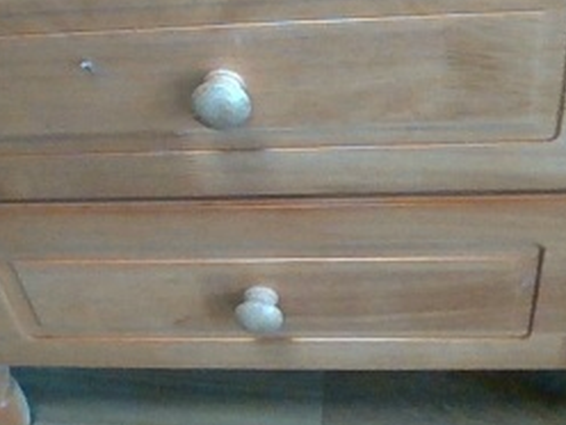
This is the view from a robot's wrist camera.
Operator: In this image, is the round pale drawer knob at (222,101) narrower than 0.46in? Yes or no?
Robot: no
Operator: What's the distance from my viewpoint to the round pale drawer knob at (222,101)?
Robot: 14.9in
